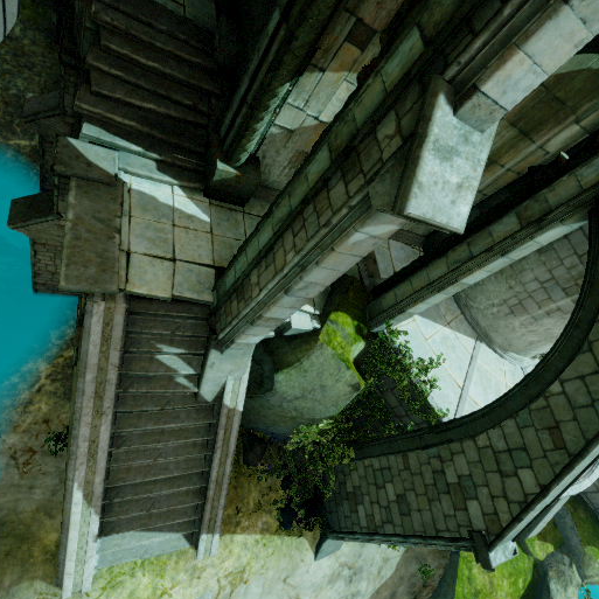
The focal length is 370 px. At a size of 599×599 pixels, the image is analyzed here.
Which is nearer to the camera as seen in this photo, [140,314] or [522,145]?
[140,314]

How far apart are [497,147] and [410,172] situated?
301 inches

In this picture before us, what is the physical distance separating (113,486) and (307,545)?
5.61 metres

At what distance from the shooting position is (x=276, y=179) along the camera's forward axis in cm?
934

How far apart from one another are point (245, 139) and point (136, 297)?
3.72 m

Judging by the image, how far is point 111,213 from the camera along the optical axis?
7263mm

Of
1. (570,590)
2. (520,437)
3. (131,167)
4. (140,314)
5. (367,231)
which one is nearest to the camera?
(367,231)

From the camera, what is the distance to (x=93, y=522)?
7.21 metres

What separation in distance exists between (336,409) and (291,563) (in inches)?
179

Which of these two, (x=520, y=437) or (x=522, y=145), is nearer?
(x=520, y=437)

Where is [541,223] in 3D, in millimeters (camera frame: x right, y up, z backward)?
(4054, 1259, -6095)

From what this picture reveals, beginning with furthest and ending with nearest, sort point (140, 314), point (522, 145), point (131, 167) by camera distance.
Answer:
point (522, 145) > point (131, 167) > point (140, 314)

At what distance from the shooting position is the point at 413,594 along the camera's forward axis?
1143cm

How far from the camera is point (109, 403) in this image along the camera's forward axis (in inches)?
273

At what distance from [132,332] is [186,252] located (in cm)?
186

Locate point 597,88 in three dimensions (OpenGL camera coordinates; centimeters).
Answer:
(653, 461, -804)

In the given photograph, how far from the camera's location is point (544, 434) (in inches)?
222

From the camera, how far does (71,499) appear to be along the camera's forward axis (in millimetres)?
6949

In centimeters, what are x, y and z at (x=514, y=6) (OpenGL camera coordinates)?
(157, 212, -273)

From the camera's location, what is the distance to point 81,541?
23.6 feet

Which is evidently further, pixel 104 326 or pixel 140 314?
pixel 140 314

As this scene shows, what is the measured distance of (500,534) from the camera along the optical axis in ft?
19.7

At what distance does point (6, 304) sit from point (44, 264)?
218cm
